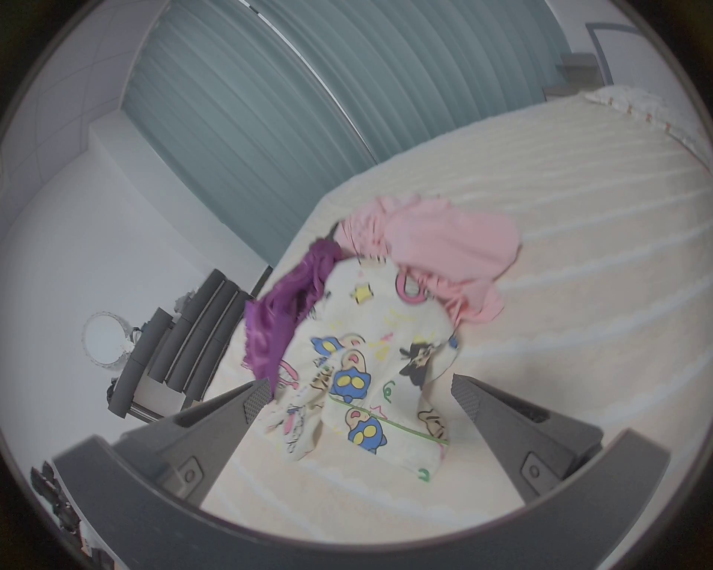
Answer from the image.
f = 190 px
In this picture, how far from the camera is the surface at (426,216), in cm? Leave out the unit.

21.1

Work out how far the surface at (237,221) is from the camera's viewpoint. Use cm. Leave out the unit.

175.2

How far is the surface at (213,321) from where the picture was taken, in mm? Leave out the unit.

1545

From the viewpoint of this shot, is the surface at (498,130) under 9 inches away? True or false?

False

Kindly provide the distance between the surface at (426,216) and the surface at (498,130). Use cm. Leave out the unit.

66.7

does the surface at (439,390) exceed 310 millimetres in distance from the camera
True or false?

False

